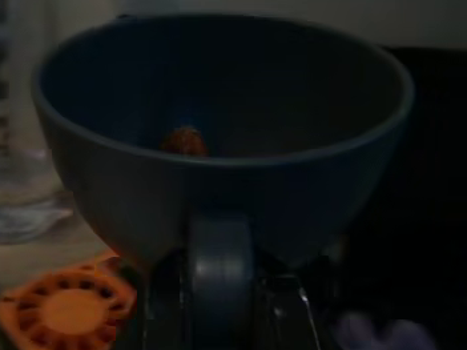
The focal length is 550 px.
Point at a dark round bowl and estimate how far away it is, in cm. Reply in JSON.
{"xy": [300, 107], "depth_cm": 17.9}
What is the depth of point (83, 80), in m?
0.167
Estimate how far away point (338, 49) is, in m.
0.164
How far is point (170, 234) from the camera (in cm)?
11.7
